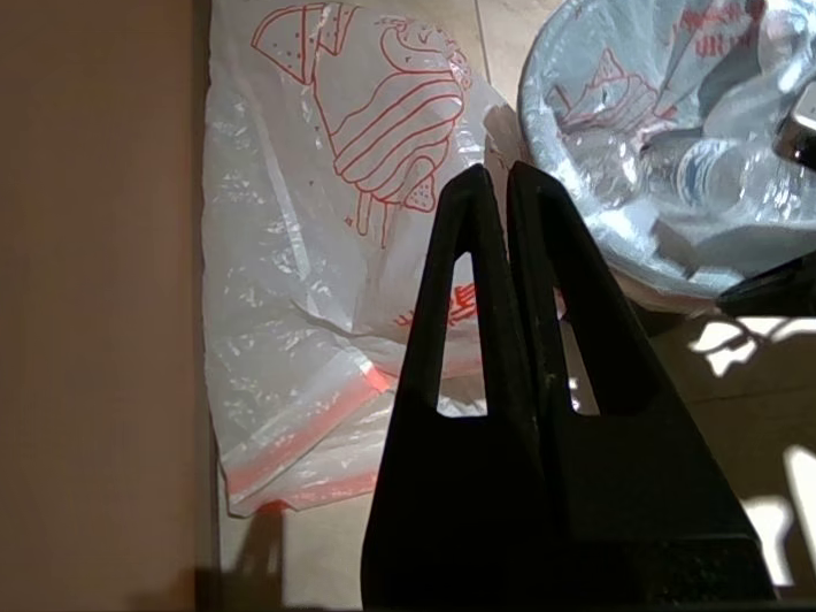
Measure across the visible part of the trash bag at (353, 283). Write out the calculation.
True span ≈ 41.7 cm
Edges: (341, 497), (370, 9)
Span in the image = √((370 - 341)² + (497 - 9)²) = 489 px
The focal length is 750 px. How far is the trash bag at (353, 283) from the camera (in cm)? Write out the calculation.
Depth = focal length · true span / span in the image = 750 · 41.7 / 489 = 64.0 cm
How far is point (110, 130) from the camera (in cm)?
45.4
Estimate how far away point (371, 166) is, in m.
0.632
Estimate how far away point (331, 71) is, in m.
0.652
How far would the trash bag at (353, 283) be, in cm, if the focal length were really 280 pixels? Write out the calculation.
Depth = focal length · true span / span in the image = 280 · 41.7 / 489 = 23.9 cm
